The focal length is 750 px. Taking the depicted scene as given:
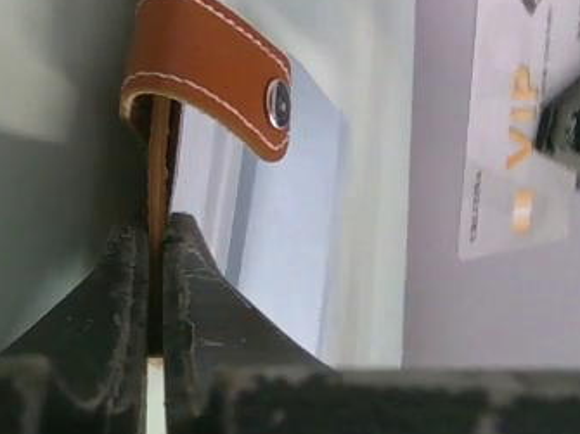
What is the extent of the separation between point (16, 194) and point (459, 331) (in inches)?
25.41

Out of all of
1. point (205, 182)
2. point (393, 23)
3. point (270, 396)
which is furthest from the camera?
point (393, 23)

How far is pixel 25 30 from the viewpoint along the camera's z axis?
123 mm

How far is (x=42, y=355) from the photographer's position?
0.079m

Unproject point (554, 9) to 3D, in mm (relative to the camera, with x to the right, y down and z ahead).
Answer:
(69, -55, 205)

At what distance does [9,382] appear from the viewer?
33 mm

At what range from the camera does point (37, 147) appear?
0.425 ft

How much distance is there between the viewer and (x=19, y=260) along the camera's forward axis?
127 millimetres

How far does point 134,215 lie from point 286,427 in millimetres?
141

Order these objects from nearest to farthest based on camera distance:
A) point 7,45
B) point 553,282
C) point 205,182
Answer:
point 7,45, point 205,182, point 553,282

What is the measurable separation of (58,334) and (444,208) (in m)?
0.670

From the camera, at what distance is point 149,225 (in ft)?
0.444

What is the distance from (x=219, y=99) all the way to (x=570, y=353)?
64.0 cm

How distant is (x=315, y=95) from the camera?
32.4 centimetres

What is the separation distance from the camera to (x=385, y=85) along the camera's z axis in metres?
0.529

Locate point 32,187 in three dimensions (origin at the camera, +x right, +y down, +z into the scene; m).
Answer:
(-0.046, -0.005, 0.129)

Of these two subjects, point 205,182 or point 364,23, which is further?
point 364,23

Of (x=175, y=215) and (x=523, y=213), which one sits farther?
(x=523, y=213)

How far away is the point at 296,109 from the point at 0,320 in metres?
0.191

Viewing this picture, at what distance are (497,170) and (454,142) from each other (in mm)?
543

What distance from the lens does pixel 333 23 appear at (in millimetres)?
361

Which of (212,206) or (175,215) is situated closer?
(175,215)

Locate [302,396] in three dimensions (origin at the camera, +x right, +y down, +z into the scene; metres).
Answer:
(0.000, 0.008, 0.034)
